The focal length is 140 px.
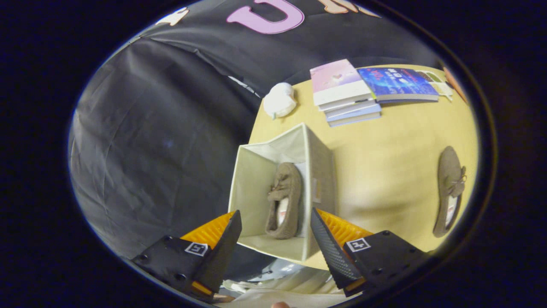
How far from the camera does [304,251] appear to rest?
149 millimetres

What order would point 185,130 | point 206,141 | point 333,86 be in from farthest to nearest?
point 206,141 → point 185,130 → point 333,86

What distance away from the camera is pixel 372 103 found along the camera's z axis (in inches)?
11.03

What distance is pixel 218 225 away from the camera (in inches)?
4.09

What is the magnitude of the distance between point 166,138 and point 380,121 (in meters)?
0.770

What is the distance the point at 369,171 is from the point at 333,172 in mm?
91

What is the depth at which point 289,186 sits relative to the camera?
1.155 ft

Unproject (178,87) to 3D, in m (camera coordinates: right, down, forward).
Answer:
(-0.463, -0.387, 0.453)

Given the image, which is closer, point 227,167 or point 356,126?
point 356,126

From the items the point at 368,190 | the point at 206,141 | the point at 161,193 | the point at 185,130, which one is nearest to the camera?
the point at 368,190

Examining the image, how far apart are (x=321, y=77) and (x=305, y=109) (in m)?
0.160

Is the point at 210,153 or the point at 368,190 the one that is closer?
the point at 368,190

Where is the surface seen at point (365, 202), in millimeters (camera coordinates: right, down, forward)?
(203, 111, 260)

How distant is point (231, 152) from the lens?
706 mm

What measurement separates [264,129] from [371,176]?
47.9 centimetres

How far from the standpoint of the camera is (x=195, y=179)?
54.5cm

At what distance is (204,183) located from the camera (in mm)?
575

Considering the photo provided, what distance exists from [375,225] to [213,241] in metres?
0.316

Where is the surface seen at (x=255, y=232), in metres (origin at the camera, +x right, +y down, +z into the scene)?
(-0.055, 0.221, 0.323)

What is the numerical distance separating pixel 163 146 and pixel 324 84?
655 mm

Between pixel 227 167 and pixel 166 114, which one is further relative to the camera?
pixel 227 167

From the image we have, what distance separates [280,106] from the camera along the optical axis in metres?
0.492

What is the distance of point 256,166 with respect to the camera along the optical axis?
1.268ft
